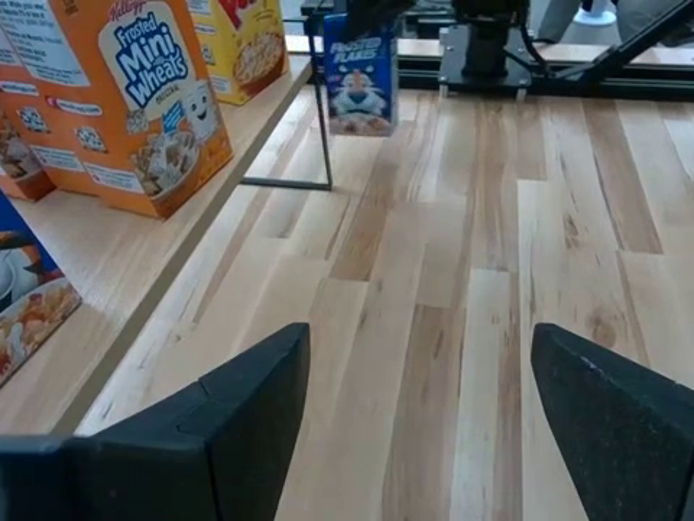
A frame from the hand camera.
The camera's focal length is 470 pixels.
Query: Could you work out how far sideways the hand needs to shift to line up with the blue cereal box located at [360, 60]?
A: right: 3.6 cm B: left: 3.6 cm
Result: B
Query: how much to move the arm left or right and up or down so it lines up with the orange cereal box located at [23, 94]
A: left: 19.2 cm, up: 5.6 cm B: right: 19.2 cm, down: 5.6 cm C: left: 19.2 cm, down: 5.6 cm D: right: 19.2 cm, up: 5.6 cm
Result: A
Query: Would the orange cereal box located at [23, 94] remain out ahead of the end effector after it moves 7.1 cm forward?
A: No B: Yes
Result: B
Query: What is the forward (approach-axis) distance from the jaw tips to the blue cereal box located at [360, 60]?
A: 85.9 cm B: 41.6 cm
Result: B
Query: by how far is the blue cereal box located at [360, 60] above or below the gripper axis in the wrist cam image
A: up: 8.9 cm B: down: 8.9 cm
Result: A
